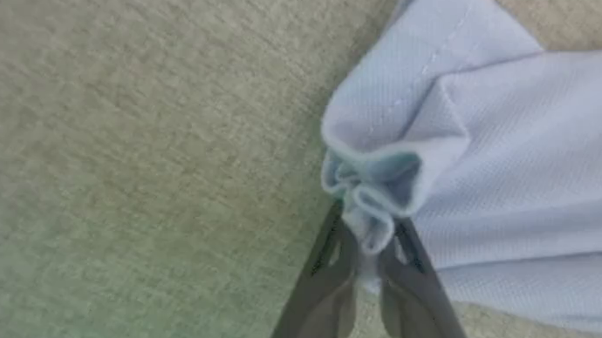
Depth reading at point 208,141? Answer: 9.0 cm
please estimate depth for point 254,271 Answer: 9.4 cm
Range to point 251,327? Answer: 9.6 cm
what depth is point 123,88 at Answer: 8.6 cm
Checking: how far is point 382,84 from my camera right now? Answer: 9.1 cm
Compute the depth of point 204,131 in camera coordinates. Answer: 8.9 cm
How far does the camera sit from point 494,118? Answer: 9.4 cm
